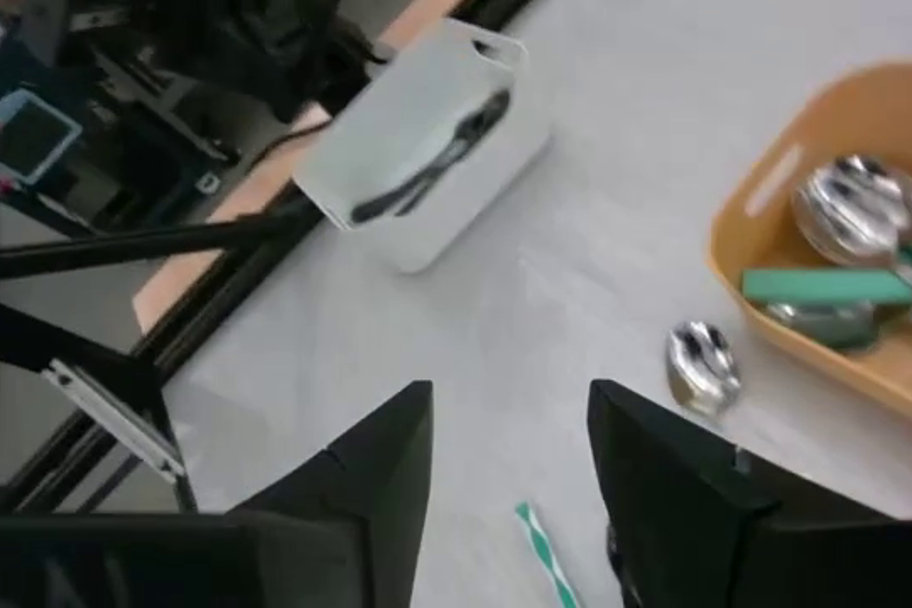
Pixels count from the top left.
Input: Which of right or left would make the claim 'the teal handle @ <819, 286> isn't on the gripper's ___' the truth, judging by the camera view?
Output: left
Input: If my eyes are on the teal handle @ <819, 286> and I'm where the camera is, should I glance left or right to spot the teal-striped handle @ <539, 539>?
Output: left
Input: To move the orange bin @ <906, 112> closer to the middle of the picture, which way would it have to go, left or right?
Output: left
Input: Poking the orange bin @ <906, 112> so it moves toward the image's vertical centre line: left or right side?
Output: right
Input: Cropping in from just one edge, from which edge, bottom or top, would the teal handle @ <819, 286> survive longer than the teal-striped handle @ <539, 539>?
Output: bottom
